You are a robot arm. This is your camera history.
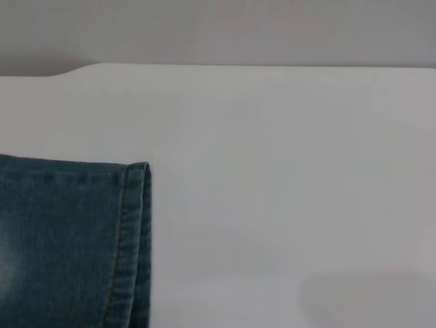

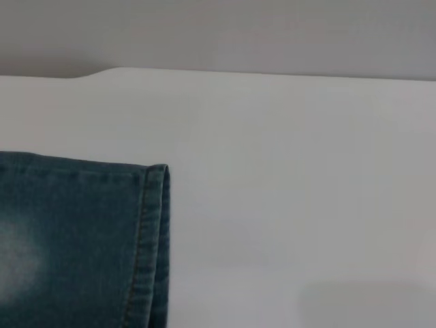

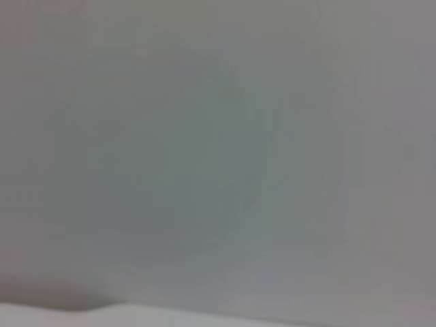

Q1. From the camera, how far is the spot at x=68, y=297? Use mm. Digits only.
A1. 403

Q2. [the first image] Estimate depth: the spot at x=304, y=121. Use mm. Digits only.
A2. 403

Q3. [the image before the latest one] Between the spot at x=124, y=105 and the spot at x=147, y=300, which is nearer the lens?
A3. spot at x=147, y=300

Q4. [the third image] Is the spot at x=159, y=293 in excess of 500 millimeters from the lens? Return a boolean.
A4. False

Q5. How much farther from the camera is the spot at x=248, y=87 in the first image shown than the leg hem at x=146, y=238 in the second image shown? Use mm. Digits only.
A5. 99

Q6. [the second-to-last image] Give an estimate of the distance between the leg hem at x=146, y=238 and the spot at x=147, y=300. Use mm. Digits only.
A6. 51

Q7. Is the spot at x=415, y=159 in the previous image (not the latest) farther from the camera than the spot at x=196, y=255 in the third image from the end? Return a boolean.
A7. True

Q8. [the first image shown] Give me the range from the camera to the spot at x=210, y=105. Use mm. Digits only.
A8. 413

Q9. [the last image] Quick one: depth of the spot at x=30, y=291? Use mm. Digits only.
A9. 401

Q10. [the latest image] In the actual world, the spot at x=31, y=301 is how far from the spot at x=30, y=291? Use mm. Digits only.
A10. 13

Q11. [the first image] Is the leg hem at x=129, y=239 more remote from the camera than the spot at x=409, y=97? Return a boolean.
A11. False

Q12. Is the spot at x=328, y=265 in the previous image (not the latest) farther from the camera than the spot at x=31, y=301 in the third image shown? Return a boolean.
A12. False

